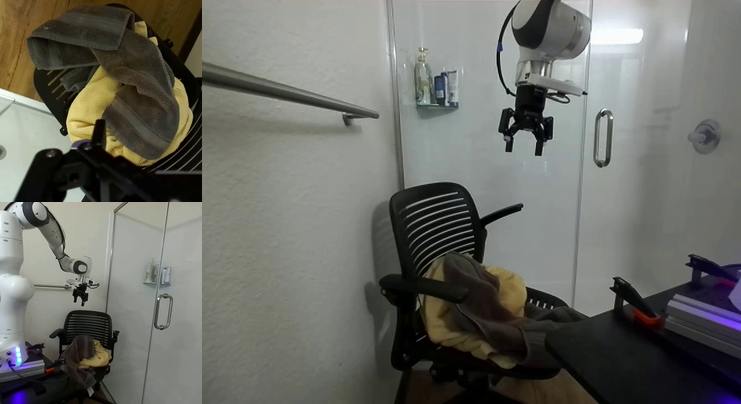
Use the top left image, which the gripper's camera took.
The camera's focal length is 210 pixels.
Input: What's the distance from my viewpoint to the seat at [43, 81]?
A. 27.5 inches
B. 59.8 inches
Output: A
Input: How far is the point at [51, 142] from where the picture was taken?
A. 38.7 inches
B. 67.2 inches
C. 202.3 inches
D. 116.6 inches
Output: A
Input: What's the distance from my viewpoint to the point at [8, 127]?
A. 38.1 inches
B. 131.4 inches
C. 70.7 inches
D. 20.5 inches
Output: A
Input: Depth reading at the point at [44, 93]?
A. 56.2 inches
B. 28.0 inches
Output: B
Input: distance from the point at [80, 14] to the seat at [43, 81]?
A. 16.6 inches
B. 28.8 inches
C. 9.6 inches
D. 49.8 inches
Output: C
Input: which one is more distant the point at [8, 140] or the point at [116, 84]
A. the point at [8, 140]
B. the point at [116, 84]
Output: A
